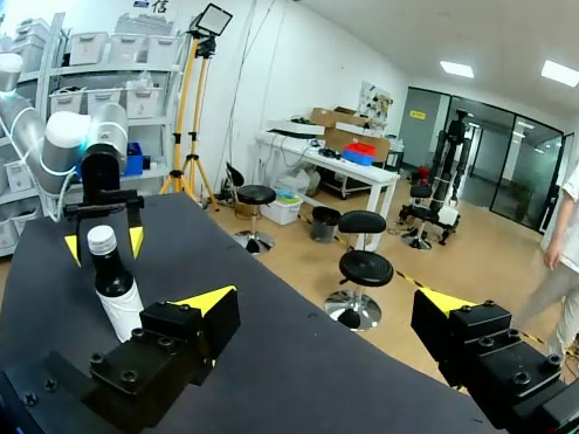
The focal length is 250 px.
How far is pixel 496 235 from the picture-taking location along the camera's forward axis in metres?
2.935

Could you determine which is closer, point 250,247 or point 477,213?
point 250,247

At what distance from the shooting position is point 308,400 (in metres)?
0.272

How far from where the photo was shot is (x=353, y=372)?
0.319m

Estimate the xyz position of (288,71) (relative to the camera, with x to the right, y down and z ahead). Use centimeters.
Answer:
(-7.4, -183.4, 275.5)

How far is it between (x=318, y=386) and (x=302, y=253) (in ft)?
6.053

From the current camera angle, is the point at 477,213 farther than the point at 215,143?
Yes

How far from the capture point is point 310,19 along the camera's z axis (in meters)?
2.517

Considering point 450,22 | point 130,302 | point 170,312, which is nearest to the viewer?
point 170,312

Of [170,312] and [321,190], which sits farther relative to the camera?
[321,190]

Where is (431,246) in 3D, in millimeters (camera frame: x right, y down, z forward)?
(1622, 356, 2503)

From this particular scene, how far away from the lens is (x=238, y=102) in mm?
2534

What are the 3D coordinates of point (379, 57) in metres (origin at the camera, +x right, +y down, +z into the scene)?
(1.561, -2.960, 3.646)

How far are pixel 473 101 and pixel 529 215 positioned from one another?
8.555 ft

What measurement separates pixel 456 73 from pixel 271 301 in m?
4.685

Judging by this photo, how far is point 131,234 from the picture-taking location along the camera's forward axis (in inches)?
11.40

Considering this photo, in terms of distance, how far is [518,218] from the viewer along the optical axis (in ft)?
10.741

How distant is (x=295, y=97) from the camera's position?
9.867ft

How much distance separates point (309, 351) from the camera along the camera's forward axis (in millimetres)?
358

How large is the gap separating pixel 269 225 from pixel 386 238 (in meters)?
1.300

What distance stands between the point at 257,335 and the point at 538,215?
5447 millimetres

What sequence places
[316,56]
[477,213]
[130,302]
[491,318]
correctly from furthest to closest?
[477,213] → [316,56] → [130,302] → [491,318]

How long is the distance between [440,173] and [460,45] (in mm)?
1851
